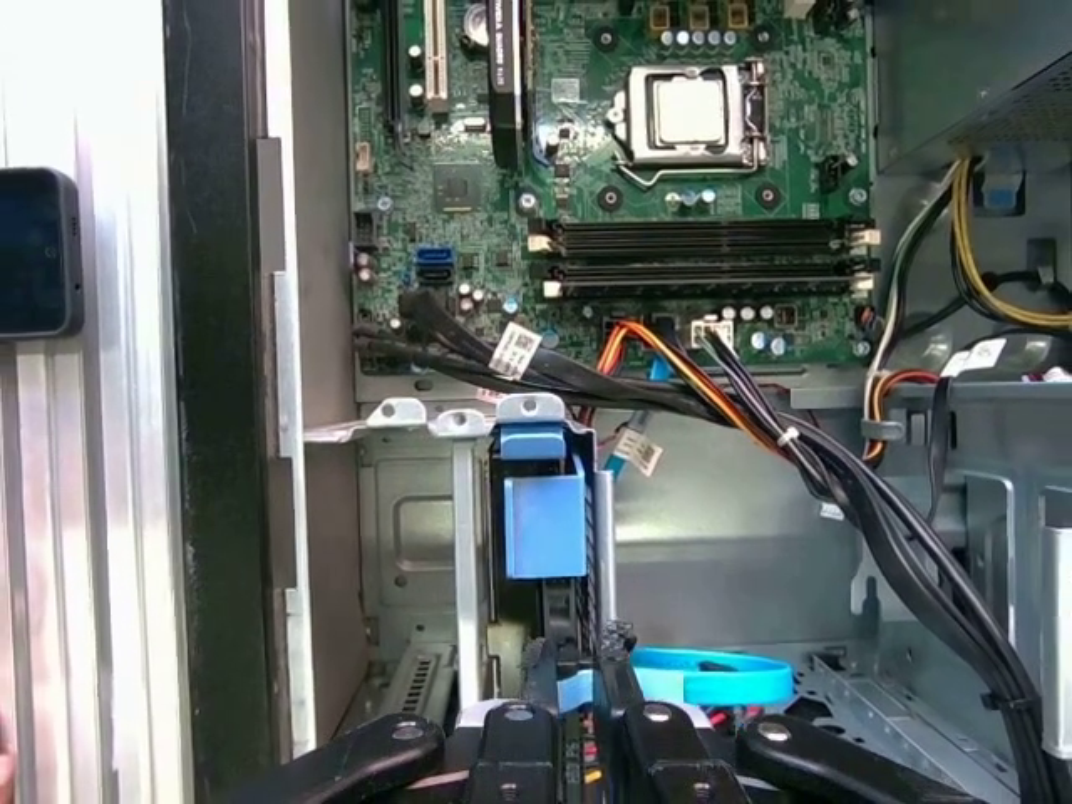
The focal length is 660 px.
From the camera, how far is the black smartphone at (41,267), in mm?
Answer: 307
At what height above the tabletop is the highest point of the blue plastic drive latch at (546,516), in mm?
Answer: 160
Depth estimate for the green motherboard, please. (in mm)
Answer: 307
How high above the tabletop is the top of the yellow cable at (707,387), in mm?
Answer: 70
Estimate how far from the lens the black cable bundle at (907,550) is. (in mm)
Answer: 219
